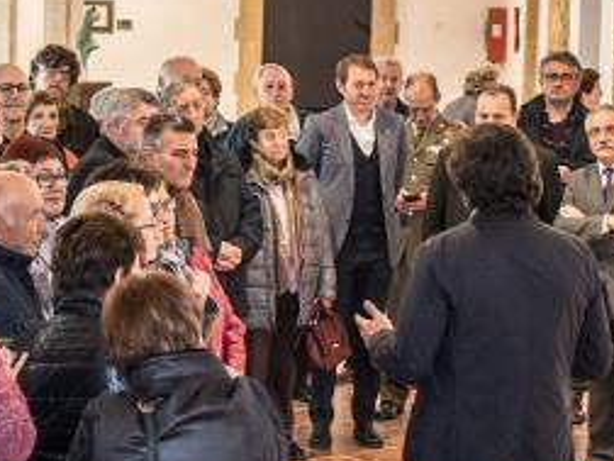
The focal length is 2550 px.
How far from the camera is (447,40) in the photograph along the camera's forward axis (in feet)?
93.3

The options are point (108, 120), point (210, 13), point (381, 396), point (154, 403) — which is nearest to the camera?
point (154, 403)

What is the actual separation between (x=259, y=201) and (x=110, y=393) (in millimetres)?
5319

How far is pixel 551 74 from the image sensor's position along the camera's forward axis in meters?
13.6

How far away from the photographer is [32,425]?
593cm

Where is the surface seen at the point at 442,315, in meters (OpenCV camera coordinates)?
(0.36, 0.23, 6.87)

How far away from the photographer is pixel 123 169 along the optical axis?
8.06 m

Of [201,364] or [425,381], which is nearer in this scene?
[201,364]

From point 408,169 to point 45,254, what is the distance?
15.4ft

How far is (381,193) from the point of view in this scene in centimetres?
1219

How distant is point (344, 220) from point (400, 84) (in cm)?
431

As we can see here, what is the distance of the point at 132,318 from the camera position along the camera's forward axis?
5.59m

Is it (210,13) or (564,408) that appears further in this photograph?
(210,13)

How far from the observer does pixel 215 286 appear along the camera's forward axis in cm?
853

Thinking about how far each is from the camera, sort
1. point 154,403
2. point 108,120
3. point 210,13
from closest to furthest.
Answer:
point 154,403
point 108,120
point 210,13

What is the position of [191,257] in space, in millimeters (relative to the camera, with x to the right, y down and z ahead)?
(-387, 90, 8514)

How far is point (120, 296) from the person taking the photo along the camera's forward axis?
5677 millimetres

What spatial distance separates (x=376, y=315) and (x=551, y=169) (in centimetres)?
469

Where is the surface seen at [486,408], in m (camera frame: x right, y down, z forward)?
(0.48, 0.48, 6.87)

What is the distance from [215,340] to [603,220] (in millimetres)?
3382

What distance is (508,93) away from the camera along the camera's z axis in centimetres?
1112

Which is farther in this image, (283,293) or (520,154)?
(283,293)

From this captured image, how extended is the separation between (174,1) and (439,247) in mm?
21842
